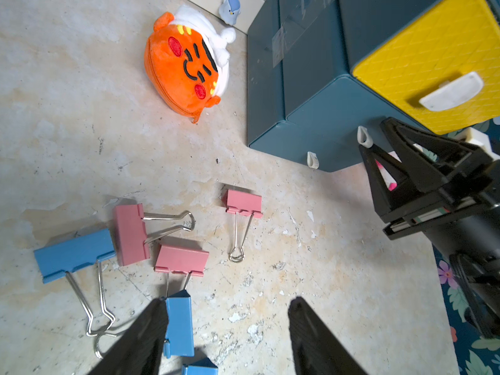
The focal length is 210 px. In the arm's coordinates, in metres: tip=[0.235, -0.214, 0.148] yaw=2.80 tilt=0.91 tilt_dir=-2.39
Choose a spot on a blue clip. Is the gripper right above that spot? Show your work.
Blue clip: pixel (75, 254)
Going straight down, the gripper lands at: (161, 282)
Gap right in the picture ≈ -0.073 m
Gap up in the picture ≈ 0.024 m
Picture right, in the arm's axes = (cos(yaw), sin(yaw)) = (cos(2.80), sin(2.80)) = (-0.942, 0.335)
Picture up, in the arm's axes = (-sin(yaw), cos(yaw)) = (-0.335, -0.942)
Move = gap right × picture right + gap up × picture up = -0.073 × (-0.942, 0.335) + 0.024 × (-0.335, -0.942) = (0.061, -0.047) m
New position = tip + move = (0.235, -0.214) + (0.061, -0.047) = (0.296, -0.261) m
Length of the move = √(0.061² + (-0.047)²) = 0.077 m
Lined up (within 0.02 m)? 0.077 ≥ 0.02, so no
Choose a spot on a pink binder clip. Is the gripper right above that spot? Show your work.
Pink binder clip: pixel (133, 238)
Going straight down, the gripper lands at: (161, 282)
Gap right in the picture ≈ -0.031 m
Gap up in the picture ≈ 0.038 m
Picture right, in the arm's axes = (cos(yaw), sin(yaw)) = (cos(2.80), sin(2.80)) = (-0.942, 0.335)
Picture up, in the arm's axes = (-sin(yaw), cos(yaw)) = (-0.335, -0.942)
Move = gap right × picture right + gap up × picture up = -0.031 × (-0.942, 0.335) + 0.038 × (-0.335, -0.942) = (0.016, -0.046) m
New position = tip + move = (0.235, -0.214) + (0.016, -0.046) = (0.251, -0.260) m
Length of the move = √(0.016² + (-0.046)²) = 0.049 m
Lined up (within 0.02 m)? 0.049 ≥ 0.02, so no
